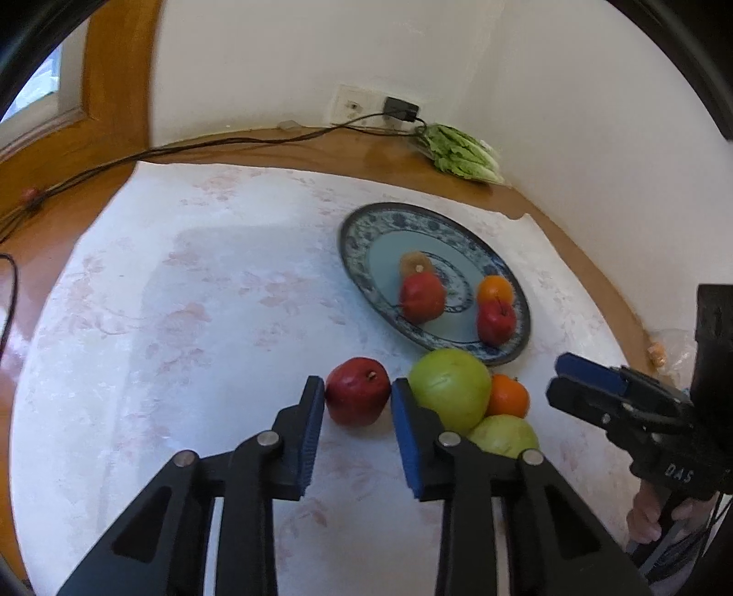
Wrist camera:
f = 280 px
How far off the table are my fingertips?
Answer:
17 millimetres.
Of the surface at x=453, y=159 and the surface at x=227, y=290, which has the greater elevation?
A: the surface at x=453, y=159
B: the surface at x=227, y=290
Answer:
A
